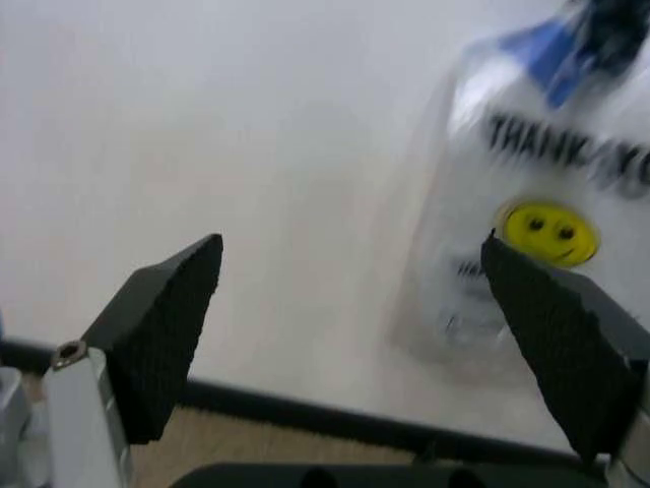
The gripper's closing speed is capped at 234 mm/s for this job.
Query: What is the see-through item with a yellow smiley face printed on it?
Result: A plastic bag
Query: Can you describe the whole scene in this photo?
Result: A gripper with two dark, textured fingers is open above a white surface with a black edge. A clear plastic bag with black lettering and a yellow smiley face lies on the right, with something blue and dark at its top. The view is somewhat blurry, and a tan floor shows below the surface's edge.
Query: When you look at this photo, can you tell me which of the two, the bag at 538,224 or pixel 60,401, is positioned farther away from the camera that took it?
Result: I'd go with the bag at 538,224.
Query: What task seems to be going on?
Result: Possibly handling a plastic bag
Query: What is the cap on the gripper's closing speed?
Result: 234 mm/s
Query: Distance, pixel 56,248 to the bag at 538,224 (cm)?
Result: They're about 69 cm apart.
